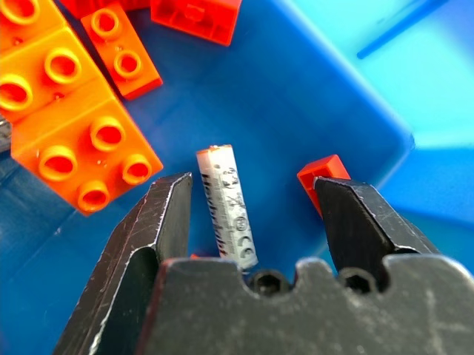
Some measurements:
**Question:** Estimate the camera's range to the battery at column 216, row 160.
**Answer:** 11.8 centimetres

**Question:** Estimate the camera's range to the blue bin at column 289, row 95.
**Answer:** 12.7 centimetres

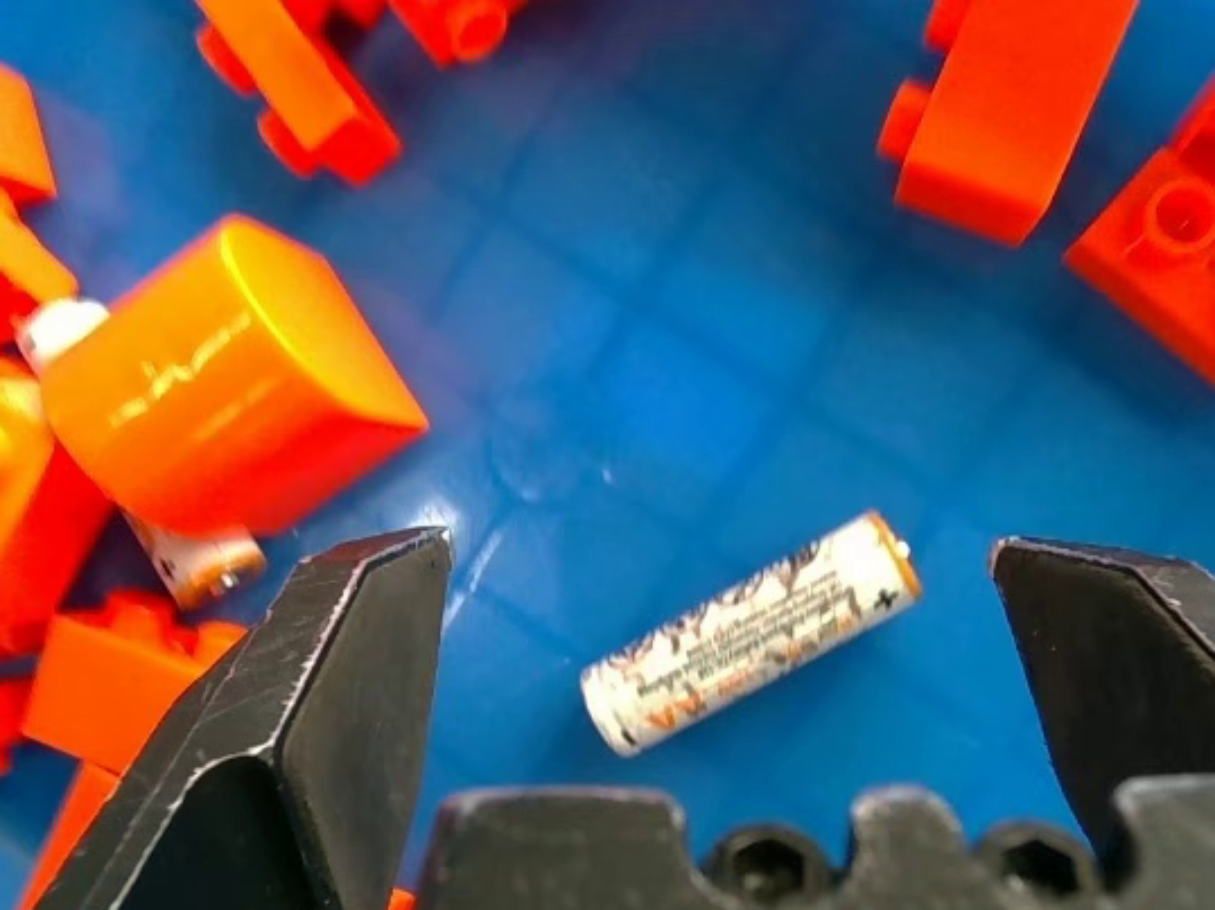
**Question:** Estimate the camera's range to the battery at column 850, row 576.
**Answer:** 12.5 centimetres

**Question:** Estimate the camera's range to the blue bin.
**Answer:** 14.0 centimetres

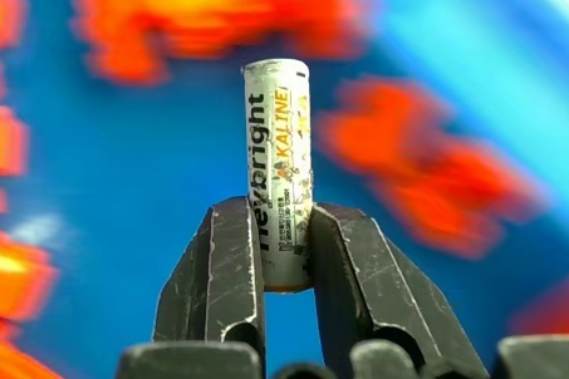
**Question:** Estimate the camera's range to the battery.
**Answer:** 9.9 centimetres

